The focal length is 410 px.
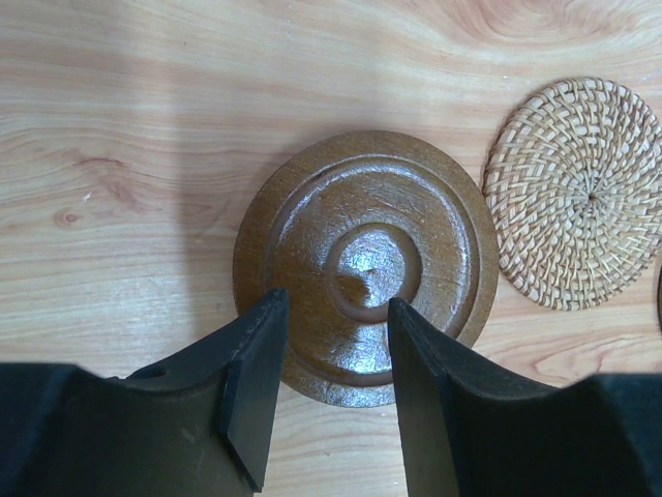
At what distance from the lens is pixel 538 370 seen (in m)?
0.197

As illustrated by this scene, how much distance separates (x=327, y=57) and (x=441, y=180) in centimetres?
6.4

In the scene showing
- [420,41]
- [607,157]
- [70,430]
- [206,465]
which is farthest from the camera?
[607,157]

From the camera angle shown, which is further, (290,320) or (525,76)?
(525,76)

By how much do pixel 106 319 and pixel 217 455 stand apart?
99 mm

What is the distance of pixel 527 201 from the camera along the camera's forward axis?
0.180 meters

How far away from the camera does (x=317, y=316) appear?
15.3 centimetres

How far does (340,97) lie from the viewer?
6.20 inches

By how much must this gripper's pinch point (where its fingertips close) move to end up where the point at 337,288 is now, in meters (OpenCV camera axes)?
(0.001, -0.005, 0.004)

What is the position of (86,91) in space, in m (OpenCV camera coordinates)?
(-0.085, -0.054, 0.136)

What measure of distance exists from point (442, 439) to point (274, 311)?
6.7cm

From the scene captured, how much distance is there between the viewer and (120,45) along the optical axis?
0.448 ft

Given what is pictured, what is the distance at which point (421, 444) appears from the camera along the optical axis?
0.277 ft

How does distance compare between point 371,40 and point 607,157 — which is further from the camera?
point 607,157

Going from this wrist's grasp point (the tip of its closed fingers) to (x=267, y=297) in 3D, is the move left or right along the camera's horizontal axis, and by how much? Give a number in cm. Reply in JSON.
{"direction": "left", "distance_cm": 2.2}

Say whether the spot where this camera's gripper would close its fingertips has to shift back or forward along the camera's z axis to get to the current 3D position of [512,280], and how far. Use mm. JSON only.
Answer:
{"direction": "forward", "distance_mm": 33}

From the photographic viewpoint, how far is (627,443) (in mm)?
31

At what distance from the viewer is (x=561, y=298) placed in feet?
0.622

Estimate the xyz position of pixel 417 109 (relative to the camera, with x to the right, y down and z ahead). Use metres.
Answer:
(0.033, -0.059, 0.166)

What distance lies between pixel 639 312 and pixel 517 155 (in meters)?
0.112

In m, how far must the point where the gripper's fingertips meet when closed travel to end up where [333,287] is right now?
0.006

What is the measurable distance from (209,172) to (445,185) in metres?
0.089

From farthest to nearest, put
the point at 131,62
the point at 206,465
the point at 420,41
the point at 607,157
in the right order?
the point at 607,157
the point at 420,41
the point at 131,62
the point at 206,465

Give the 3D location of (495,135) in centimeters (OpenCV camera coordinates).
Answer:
(7.0, -5.1, 17.7)

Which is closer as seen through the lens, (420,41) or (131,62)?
(131,62)

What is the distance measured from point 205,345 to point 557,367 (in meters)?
0.179

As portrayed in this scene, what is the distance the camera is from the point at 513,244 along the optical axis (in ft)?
0.591
